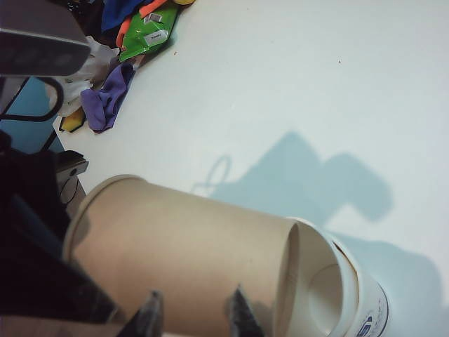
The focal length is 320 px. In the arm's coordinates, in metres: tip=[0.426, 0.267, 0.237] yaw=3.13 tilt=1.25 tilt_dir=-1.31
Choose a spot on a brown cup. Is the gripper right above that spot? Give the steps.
Brown cup: at (183, 248)
Where the gripper would land: (260, 311)
Offset right in the image: about -0.024 m
Offset up in the image: about 0.023 m
Image right, in the arm's axes = (cos(yaw), sin(yaw)) = (cos(3.13), sin(3.13)) = (-1.000, 0.012)
Image up, in the arm's axes = (-sin(yaw), cos(yaw)) = (-0.012, -1.000)
Move = offset right * image right + offset up * image up = -0.024 * (-1.000, 0.012) + 0.023 * (-0.012, -1.000) = (0.024, -0.023) m
Goal = tip + move = (0.426, 0.267) + (0.024, -0.023) = (0.450, 0.244) m
Distance to move = sqrt(0.024^2 + (-0.023)^2) = 0.033 m
Lined up (within 0.02 m)? 0.033 >= 0.02, so no
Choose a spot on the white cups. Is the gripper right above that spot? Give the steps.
White cups: at (351, 295)
Where the gripper would land: (260, 311)
Offset right in the image: about 0.012 m
Offset up in the image: about 0.017 m
Image right, in the arm's axes = (cos(yaw), sin(yaw)) = (cos(3.13), sin(3.13)) = (-1.000, 0.012)
Image up, in the arm's axes = (-sin(yaw), cos(yaw)) = (-0.012, -1.000)
Move = offset right * image right + offset up * image up = 0.012 * (-1.000, 0.012) + 0.017 * (-0.012, -1.000) = (-0.012, -0.017) m
Goal = tip + move = (0.426, 0.267) + (-0.012, -0.017) = (0.414, 0.250) m
Distance to move = sqrt((-0.012)^2 + (-0.017)^2) = 0.021 m
Lined up (within 0.02 m)? 0.021 >= 0.02, so no
